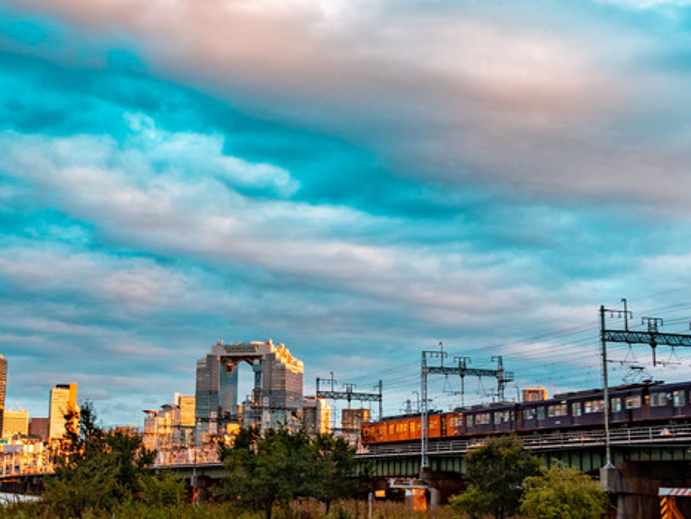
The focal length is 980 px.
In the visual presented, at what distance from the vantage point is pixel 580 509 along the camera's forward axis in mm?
49062

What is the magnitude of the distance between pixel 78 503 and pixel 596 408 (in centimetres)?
4482

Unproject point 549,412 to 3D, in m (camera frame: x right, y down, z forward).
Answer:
(15.06, 11.51, 76.63)

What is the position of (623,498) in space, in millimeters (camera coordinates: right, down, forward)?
(17254, 15077, 64951)

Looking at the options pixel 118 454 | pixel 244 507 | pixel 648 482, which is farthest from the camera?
pixel 648 482

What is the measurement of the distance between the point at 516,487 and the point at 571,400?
71.7ft

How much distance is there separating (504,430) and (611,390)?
11.6 meters

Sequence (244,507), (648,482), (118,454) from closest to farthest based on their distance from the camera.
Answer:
(118,454), (244,507), (648,482)

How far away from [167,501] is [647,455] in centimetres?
3237

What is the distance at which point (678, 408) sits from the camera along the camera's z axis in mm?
65782

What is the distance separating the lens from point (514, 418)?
79.7m

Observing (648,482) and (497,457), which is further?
(648,482)

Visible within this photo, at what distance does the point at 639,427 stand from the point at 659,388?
3005mm

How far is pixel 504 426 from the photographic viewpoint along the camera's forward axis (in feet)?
265

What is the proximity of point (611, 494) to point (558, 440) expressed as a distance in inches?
270

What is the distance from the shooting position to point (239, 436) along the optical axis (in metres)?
76.5

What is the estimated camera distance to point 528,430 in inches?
3036

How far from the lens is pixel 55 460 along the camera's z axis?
46610mm

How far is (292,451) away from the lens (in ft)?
132

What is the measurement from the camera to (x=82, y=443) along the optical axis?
4654cm

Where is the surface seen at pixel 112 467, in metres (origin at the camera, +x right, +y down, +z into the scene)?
(-9.70, 8.65, 39.87)
